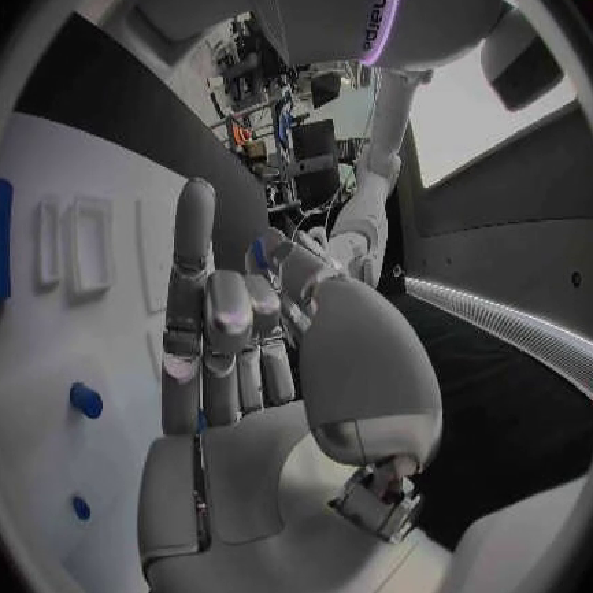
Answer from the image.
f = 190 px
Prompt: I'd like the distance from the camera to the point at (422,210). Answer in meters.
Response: 2.157 meters.

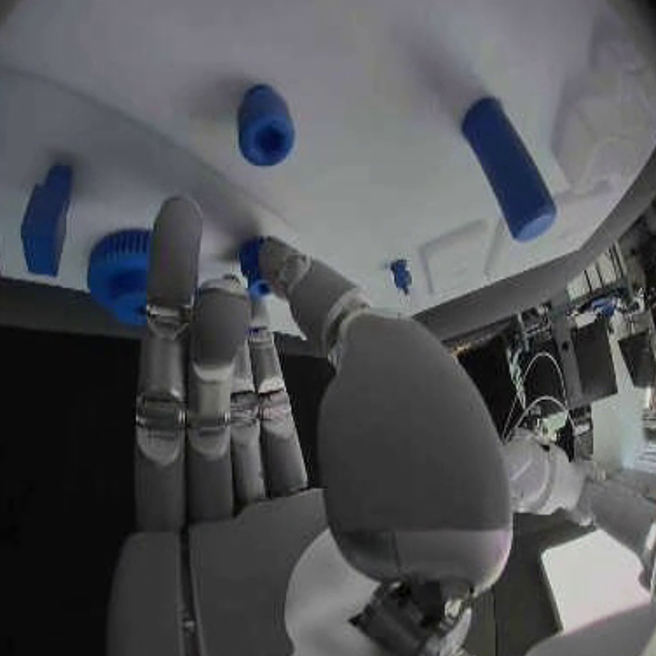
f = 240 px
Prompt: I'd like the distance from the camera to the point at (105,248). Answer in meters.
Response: 0.072 meters.

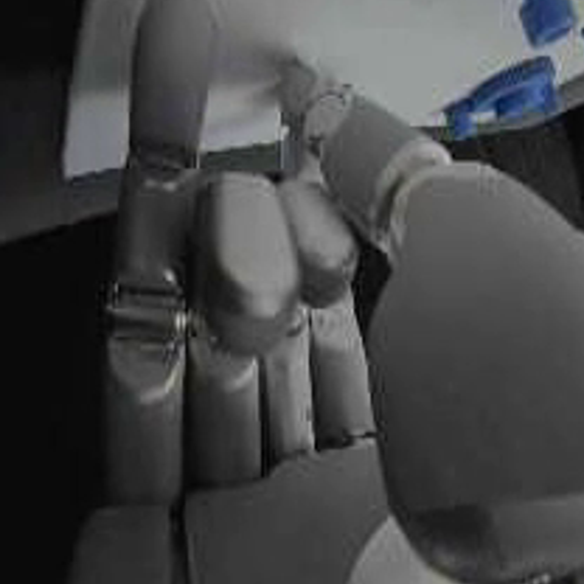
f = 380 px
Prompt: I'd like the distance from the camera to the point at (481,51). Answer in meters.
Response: 0.143 meters.

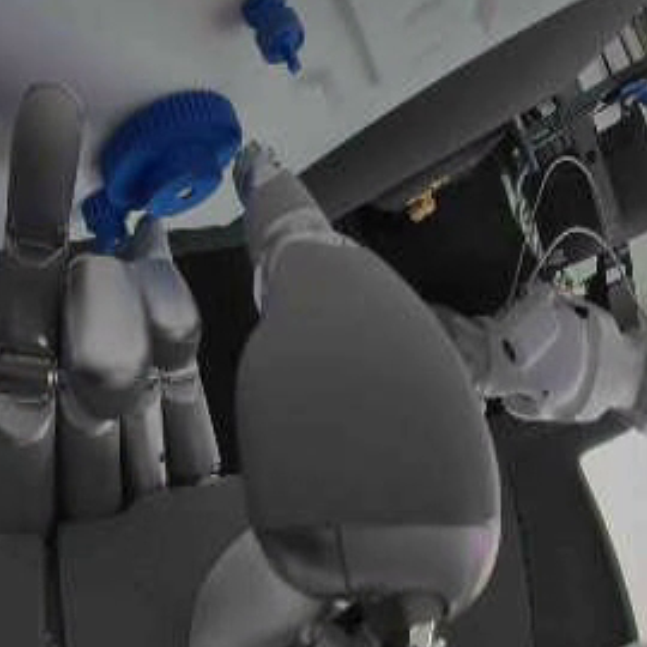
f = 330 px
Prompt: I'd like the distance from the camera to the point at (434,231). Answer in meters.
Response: 2.537 meters.

